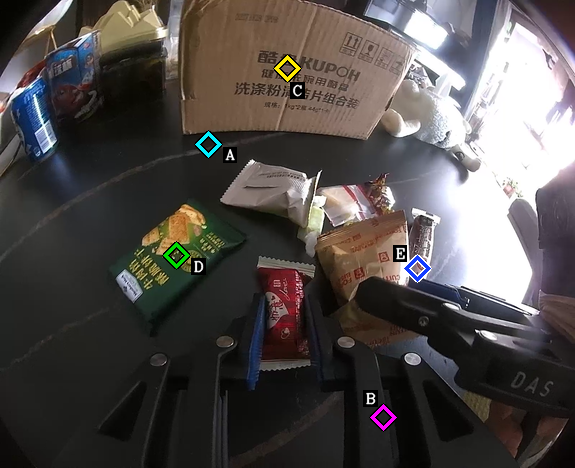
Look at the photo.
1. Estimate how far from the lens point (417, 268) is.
15.3 cm
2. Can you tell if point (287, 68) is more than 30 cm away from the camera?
No
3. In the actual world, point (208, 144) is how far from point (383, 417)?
23.0 cm
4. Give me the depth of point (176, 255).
12.2 cm
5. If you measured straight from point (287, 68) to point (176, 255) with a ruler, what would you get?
17.8 cm
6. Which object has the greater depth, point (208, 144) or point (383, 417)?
Point (208, 144)
